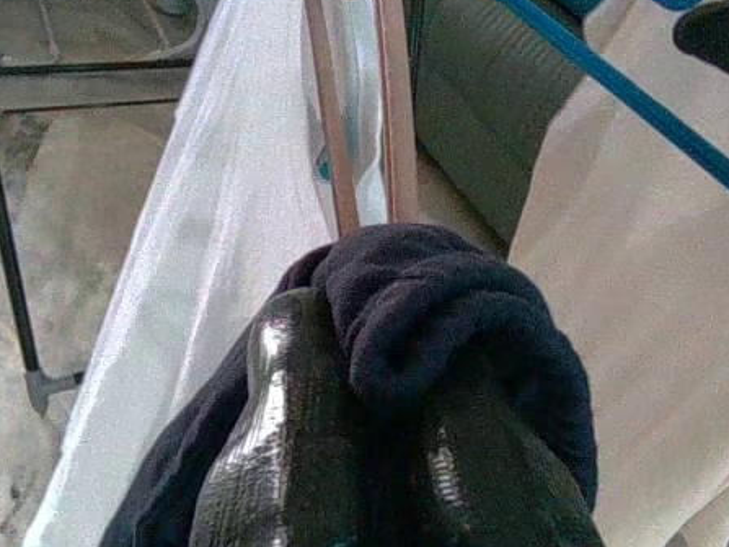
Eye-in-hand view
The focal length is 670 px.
how far away is point (263,319) from the camera in this shot
(Unit: millimeters)
Close to 84 mm.
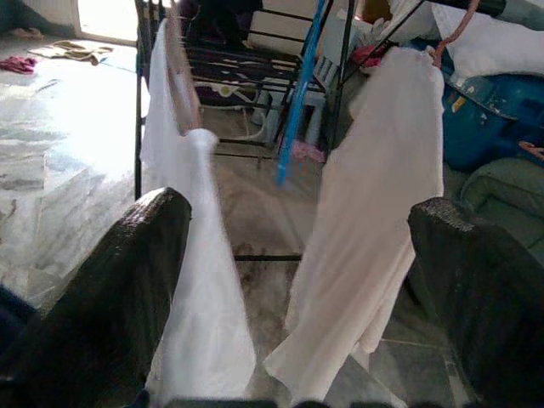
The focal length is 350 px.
how far away is point (460,301) from the camera in this shot
(Unit: millimeters)
Close to 76 mm.
